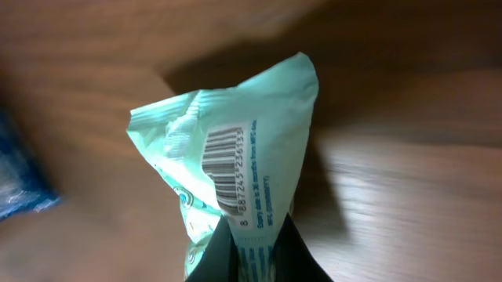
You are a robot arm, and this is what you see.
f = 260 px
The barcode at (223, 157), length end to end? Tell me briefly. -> Roughly 28 mm.
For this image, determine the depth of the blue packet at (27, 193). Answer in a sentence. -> The camera is 201 mm from the blue packet at (27, 193).
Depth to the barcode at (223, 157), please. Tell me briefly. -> Roughly 80 mm from the viewpoint.
